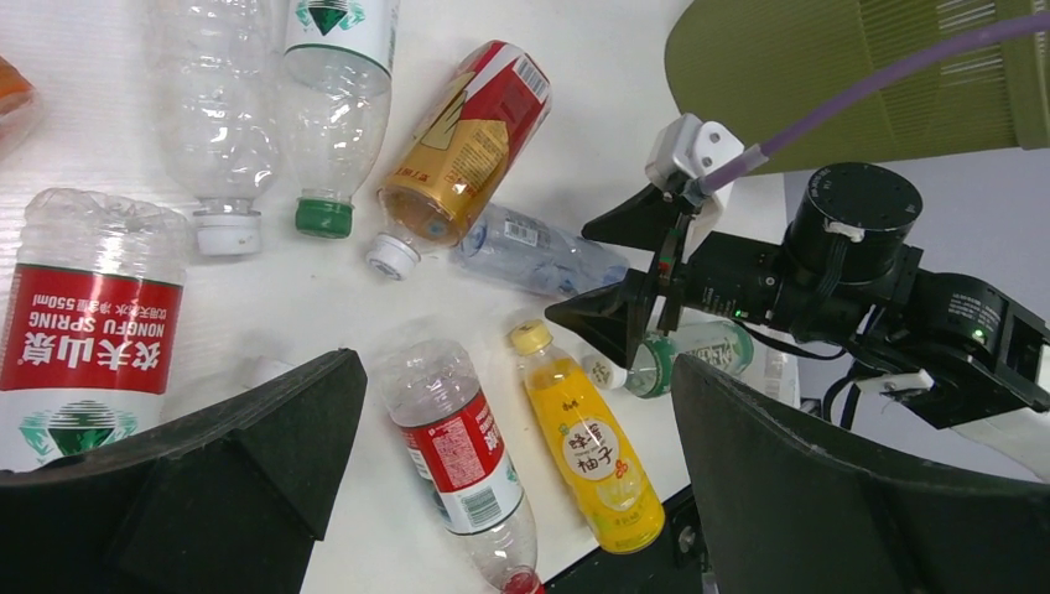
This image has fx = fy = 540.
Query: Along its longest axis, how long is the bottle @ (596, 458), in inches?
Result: 8.7 in
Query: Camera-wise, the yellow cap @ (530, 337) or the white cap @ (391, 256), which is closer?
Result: the white cap
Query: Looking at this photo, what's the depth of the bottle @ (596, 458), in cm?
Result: 43.9 cm
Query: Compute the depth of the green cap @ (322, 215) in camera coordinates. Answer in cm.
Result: 31.1 cm
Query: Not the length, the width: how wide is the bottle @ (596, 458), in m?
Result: 0.060 m
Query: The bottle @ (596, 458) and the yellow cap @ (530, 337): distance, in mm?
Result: 114 mm
